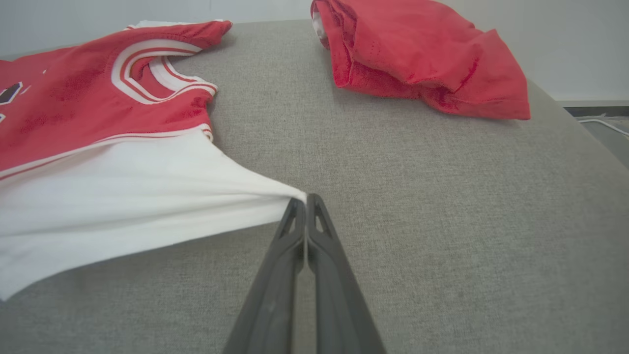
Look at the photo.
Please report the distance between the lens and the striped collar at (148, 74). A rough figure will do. 213 mm
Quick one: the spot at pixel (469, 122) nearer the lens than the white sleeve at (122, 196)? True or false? false
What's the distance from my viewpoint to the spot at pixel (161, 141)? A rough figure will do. 153 mm
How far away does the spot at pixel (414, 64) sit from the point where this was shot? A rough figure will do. 165 mm
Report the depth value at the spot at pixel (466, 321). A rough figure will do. 115 mm
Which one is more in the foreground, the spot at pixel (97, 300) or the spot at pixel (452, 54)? the spot at pixel (97, 300)
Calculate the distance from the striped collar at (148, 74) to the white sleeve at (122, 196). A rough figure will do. 139 mm
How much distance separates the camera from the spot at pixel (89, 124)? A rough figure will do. 167 mm
